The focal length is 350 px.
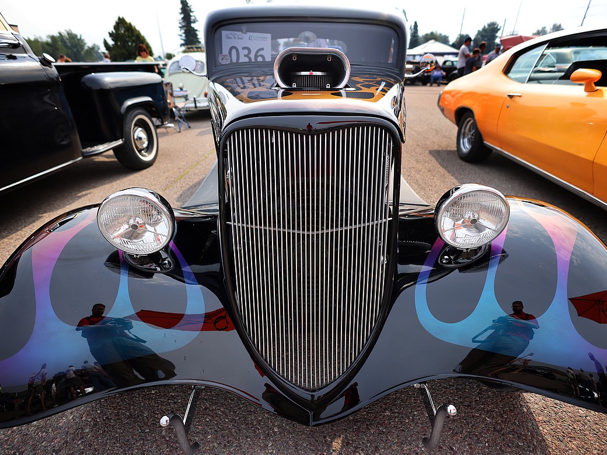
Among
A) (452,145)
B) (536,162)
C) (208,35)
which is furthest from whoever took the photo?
(452,145)

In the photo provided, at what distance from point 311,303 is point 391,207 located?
1.86 feet

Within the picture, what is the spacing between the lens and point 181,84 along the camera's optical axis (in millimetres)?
9906

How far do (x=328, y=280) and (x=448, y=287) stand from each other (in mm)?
567

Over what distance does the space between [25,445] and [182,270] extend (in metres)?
1.10

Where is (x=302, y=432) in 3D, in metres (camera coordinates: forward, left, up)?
(1.71, 0.00, -1.00)

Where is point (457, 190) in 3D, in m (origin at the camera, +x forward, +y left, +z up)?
(1.59, -0.69, 0.17)

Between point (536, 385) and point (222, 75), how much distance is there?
10.1 feet

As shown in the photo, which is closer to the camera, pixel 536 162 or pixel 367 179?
pixel 367 179

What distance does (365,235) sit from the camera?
1.53 meters

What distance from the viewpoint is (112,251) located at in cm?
170

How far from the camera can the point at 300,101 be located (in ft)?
4.77

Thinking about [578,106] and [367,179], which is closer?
[367,179]

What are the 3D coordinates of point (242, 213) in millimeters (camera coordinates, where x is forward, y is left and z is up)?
(1504, 261, 61)

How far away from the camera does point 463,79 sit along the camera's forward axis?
5.82 meters

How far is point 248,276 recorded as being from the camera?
5.22ft

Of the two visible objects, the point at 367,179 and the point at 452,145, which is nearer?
the point at 367,179

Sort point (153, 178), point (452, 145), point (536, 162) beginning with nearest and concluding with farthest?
point (536, 162) < point (153, 178) < point (452, 145)

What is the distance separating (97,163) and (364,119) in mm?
6175

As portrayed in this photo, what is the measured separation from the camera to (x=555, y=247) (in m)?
1.69

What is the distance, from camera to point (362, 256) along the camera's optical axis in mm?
1555

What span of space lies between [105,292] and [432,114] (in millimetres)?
10695

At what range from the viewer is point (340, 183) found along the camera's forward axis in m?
1.40
